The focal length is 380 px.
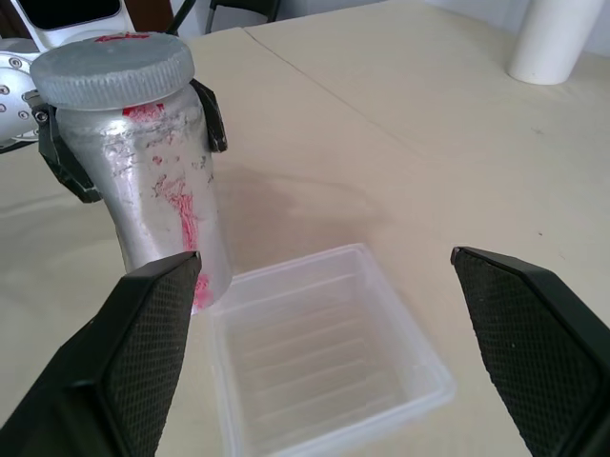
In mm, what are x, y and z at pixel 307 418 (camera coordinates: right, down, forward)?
(4, 101, 195)

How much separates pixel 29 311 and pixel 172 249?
0.571 feet

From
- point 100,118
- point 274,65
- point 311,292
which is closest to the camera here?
point 100,118

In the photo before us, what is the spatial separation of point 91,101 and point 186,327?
0.08 metres

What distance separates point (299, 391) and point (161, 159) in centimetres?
14.6

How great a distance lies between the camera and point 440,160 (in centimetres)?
37.2

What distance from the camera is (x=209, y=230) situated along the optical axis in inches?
6.61

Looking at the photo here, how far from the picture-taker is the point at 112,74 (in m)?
0.12

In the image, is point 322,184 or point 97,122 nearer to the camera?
point 97,122

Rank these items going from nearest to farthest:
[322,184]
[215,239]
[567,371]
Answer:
[567,371]
[215,239]
[322,184]

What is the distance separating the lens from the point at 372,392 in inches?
7.98

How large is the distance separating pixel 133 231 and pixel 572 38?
22.19 inches

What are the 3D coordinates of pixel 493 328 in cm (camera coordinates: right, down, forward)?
(4.3, 2.3, 8.3)

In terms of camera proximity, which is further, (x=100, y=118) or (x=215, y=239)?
(x=215, y=239)

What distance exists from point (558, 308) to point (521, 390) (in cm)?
1.9

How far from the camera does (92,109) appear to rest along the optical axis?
0.12 m

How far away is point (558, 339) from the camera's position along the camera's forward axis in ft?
0.21

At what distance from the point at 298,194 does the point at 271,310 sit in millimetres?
126

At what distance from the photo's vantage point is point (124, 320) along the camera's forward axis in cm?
6.4

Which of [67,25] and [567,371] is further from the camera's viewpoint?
[67,25]

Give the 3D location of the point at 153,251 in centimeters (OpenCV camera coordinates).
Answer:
(-6.0, 1.1, 15.7)

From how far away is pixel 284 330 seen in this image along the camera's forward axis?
0.24m

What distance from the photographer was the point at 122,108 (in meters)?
0.12
